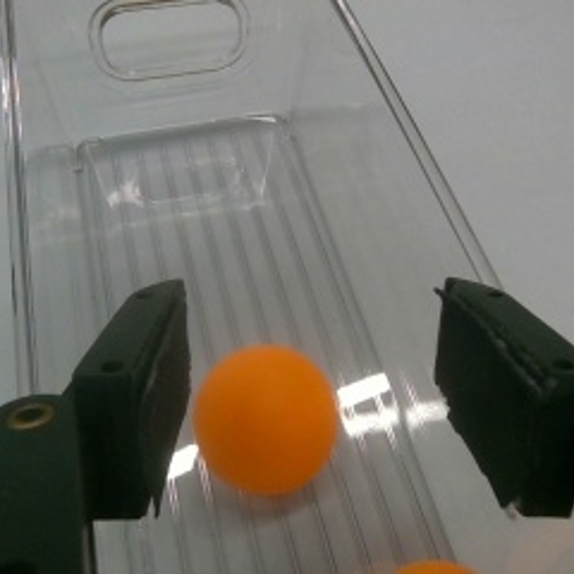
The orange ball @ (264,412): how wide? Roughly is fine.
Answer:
4 centimetres
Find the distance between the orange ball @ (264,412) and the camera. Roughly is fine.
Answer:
13 centimetres
